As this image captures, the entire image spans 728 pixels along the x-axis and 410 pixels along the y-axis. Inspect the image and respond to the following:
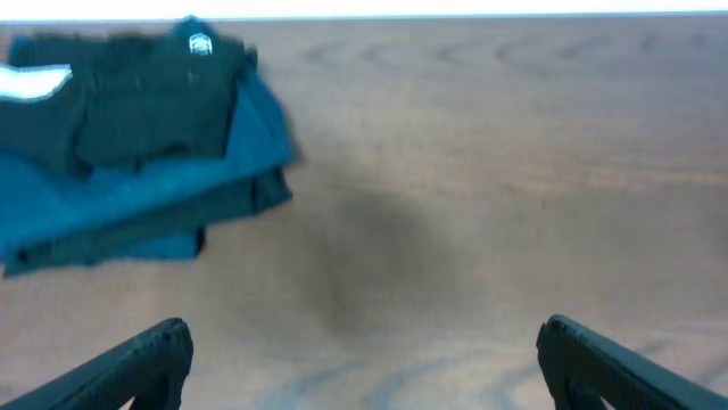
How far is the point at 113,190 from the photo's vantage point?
1.094 feet

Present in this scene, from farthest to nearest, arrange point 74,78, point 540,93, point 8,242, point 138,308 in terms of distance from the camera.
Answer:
point 540,93
point 138,308
point 74,78
point 8,242

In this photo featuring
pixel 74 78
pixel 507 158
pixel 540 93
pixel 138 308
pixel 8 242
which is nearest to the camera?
pixel 8 242

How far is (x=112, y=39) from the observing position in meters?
0.362

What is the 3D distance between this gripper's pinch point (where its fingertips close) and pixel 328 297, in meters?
0.299

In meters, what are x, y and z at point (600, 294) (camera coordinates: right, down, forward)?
(0.247, 0.095, 0.389)

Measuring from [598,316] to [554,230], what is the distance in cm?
10.0

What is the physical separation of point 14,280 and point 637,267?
67.4cm

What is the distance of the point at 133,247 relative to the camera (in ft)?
1.200

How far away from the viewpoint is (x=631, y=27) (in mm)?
602

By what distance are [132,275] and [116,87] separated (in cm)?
19.3

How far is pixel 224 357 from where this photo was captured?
1.167 ft

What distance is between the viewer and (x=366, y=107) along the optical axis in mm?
510

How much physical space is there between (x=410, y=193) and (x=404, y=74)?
0.663ft

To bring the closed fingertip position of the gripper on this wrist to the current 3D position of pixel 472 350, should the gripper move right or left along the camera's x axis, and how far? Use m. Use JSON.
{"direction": "right", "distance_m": 0.104}

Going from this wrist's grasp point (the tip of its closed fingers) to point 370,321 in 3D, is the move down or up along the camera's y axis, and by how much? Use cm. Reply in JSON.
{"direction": "down", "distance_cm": 8.4}

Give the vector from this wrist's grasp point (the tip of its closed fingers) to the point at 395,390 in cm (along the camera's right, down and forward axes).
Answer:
(2.7, 13.9, 24.9)

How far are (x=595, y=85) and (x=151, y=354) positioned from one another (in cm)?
63.2

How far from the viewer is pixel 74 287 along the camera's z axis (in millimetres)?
386

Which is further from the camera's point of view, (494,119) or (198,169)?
(494,119)

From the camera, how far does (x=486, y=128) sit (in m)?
0.496

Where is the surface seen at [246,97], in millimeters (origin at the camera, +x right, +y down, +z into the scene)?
(-130, -116, 396)

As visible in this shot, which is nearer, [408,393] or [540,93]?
[408,393]

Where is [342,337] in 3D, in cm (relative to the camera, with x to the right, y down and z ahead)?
(-2.4, 13.1, 36.6)

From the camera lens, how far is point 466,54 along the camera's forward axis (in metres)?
0.567

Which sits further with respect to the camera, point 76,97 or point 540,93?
point 540,93

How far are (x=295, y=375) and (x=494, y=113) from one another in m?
0.409
